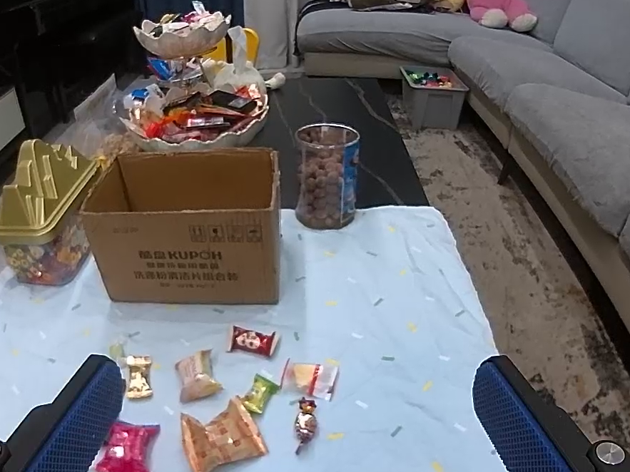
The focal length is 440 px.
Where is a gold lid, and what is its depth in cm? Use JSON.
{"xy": [51, 177], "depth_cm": 57.2}
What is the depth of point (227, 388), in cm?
46.0
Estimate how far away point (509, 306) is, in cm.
105.9
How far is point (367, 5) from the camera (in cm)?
207.1
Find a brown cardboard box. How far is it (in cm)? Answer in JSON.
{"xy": [178, 228], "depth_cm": 48.1}
